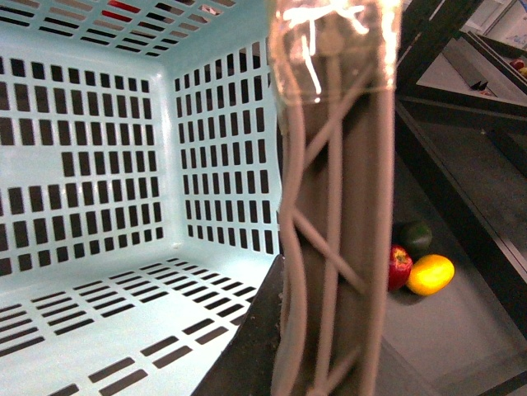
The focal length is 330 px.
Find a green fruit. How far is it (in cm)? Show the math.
Location: (416, 234)
Endpoints: (406, 225), (426, 248)
Apparent size = √((426 − 406)² + (248 − 225)²) = 30 px
Actual size ≈ 6.1 cm
Distance = focal length × actual size / apparent size = 330 × 6.1 / 30 = 67.1 cm
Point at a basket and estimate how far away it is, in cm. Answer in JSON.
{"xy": [140, 173], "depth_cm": 33.5}
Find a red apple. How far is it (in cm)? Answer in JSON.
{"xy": [401, 263], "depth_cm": 56.0}
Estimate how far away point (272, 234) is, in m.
0.28
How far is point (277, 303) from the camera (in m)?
0.08
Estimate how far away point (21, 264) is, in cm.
26.7
